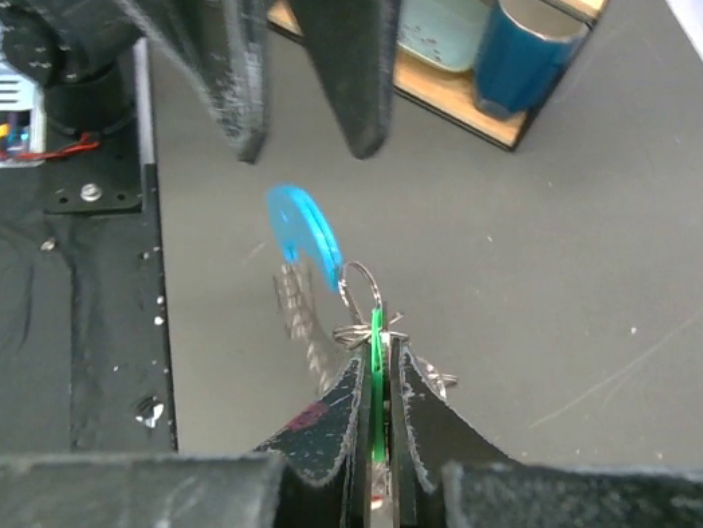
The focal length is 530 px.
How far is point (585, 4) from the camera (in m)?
0.41
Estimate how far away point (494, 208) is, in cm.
51.6
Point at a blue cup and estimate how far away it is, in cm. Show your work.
Position in the image: (530, 40)
Edge pixels: (482, 41), (556, 78)
Size in the image = sqrt((556 - 482)**2 + (78 - 41)**2) = 83 px
True size ~ 7.7 cm
Depth = focal length * true size / size in the image = 530 * 7.7 / 83 = 49.2 cm
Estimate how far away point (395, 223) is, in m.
0.48
